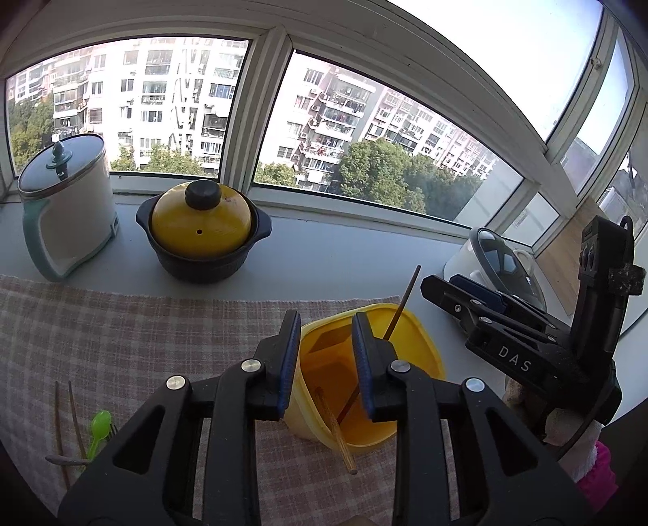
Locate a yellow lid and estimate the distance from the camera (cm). (203, 231), 28.0 cm
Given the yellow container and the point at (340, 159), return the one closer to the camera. the yellow container
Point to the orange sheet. This image doesn't seem to have an orange sheet in it.
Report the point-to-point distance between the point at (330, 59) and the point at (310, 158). approximately 21.2 cm
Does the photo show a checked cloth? yes
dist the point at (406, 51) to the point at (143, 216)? approximately 46.0 cm
